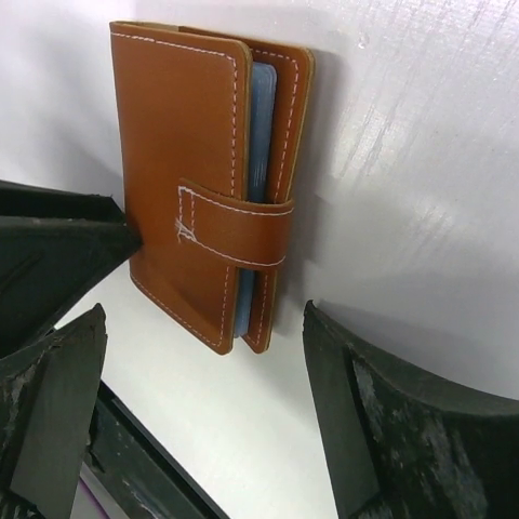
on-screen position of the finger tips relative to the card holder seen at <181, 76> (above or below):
Below
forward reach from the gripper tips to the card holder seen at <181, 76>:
37 mm
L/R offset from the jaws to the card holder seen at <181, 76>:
Left 5 mm
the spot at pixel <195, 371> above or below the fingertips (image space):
Below
